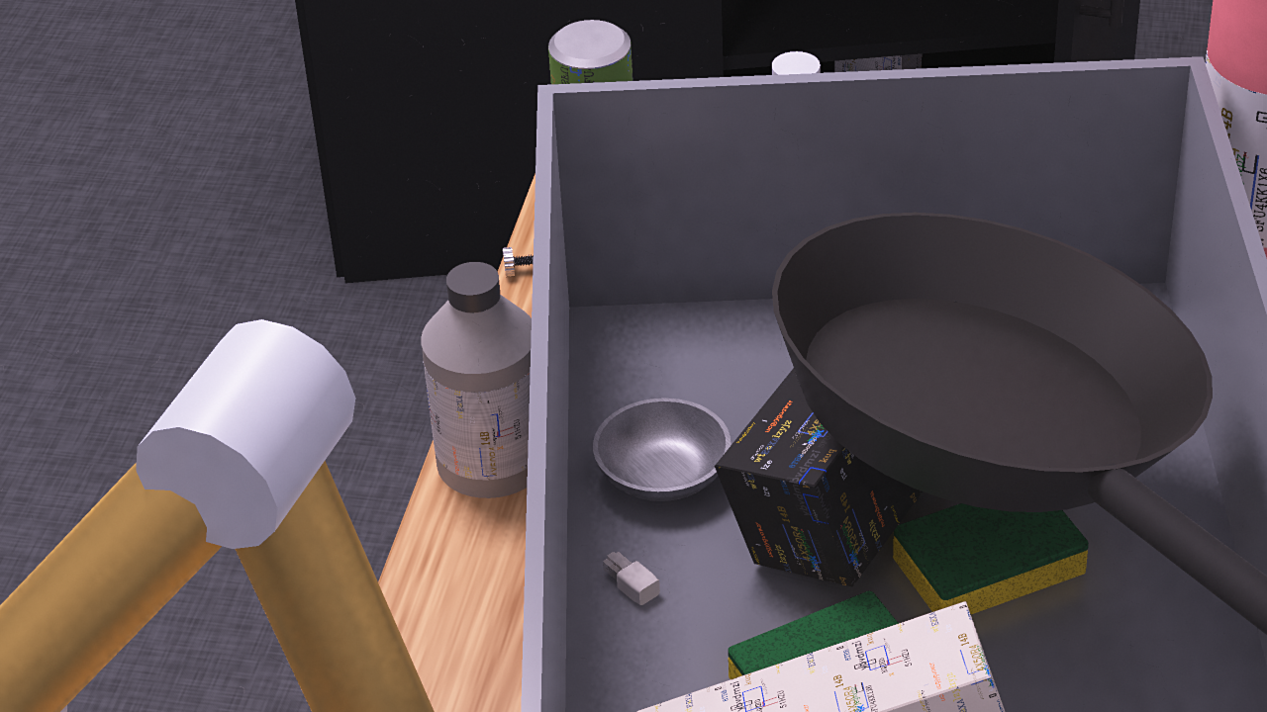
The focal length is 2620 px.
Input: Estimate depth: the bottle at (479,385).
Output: 1.49m
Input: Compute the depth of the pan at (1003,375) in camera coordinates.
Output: 1.44m
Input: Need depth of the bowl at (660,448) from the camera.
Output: 1.57m
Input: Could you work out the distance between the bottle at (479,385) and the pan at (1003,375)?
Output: 0.30m
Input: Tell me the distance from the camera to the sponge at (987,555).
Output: 1.46m
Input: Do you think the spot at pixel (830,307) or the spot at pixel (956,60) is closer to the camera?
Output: The spot at pixel (830,307)
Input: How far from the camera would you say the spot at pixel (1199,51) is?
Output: 2.99m
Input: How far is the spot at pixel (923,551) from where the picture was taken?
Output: 1.46m
